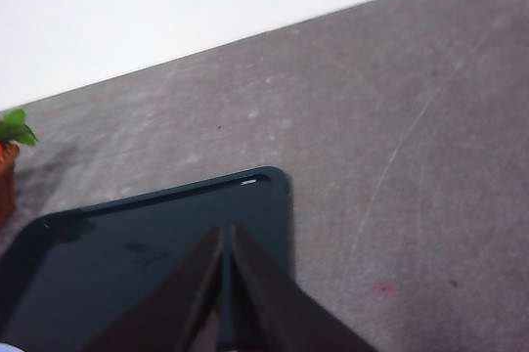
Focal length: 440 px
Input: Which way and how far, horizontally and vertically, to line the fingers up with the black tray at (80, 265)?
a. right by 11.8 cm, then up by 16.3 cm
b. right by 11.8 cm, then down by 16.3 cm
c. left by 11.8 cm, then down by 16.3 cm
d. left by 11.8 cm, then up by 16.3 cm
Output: c
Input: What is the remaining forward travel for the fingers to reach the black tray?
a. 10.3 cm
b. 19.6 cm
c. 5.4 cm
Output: b
